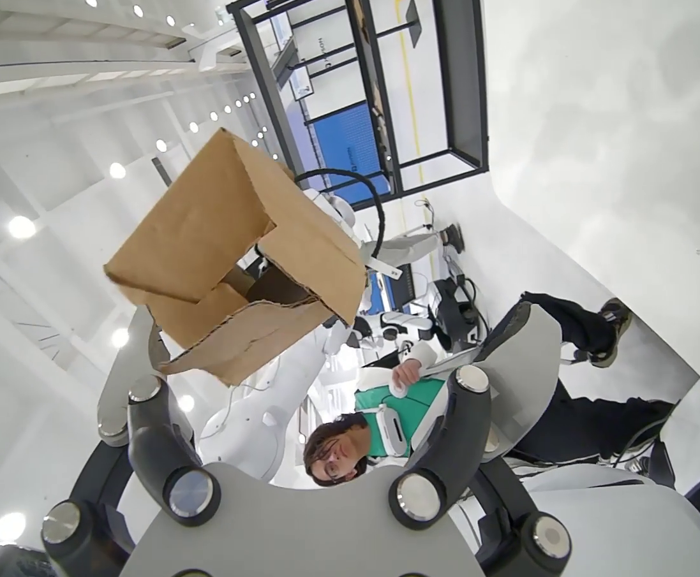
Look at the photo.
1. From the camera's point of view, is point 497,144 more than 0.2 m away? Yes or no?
Yes.
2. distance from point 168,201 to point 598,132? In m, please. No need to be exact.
0.35 m.
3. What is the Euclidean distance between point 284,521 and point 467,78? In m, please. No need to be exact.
1.38 m.
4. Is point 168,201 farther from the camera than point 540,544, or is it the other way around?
Point 168,201.
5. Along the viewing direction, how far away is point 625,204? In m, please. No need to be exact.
0.28 m.
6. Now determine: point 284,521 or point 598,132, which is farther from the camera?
Point 598,132.
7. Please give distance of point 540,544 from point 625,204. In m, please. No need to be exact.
0.31 m.
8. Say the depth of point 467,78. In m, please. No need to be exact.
1.11 m.
